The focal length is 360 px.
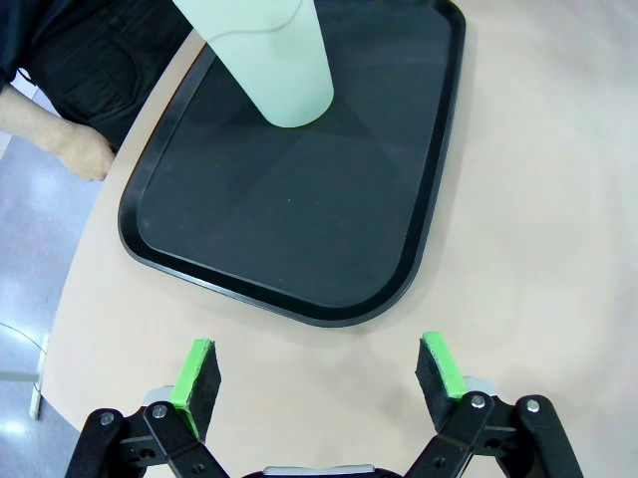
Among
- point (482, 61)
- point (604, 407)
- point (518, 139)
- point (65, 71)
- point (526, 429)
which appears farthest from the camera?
point (65, 71)

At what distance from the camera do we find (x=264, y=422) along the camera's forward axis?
8.97 inches

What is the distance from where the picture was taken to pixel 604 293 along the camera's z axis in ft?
0.642

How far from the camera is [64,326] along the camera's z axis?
29.6 centimetres

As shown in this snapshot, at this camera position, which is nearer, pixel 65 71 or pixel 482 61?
pixel 482 61

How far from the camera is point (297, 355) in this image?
238 mm

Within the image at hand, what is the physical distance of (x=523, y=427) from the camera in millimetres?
79

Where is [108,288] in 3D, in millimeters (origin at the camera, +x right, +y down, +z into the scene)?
(-195, 40, 294)

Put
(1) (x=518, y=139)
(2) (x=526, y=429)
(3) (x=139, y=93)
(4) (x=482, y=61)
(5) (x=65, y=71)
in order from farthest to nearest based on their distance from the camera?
(3) (x=139, y=93)
(5) (x=65, y=71)
(4) (x=482, y=61)
(1) (x=518, y=139)
(2) (x=526, y=429)

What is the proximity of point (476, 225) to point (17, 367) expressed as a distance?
2180mm

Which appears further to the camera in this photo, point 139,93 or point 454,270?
point 139,93

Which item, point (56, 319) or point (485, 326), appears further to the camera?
point (56, 319)

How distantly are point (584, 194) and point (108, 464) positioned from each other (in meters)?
0.311

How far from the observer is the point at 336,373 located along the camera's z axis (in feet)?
0.747

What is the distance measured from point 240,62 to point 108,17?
0.296 meters

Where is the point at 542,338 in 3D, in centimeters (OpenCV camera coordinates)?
(14.8, 6.1, 20.1)

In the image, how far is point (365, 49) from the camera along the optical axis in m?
0.300

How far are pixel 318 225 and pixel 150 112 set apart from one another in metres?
0.247

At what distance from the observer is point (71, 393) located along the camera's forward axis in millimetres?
273

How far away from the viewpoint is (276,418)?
0.227m

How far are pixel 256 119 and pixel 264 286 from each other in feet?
0.488

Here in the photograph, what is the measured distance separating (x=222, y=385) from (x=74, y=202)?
1.773 metres

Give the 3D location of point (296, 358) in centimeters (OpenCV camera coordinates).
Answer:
(-1.5, 7.7, 23.7)
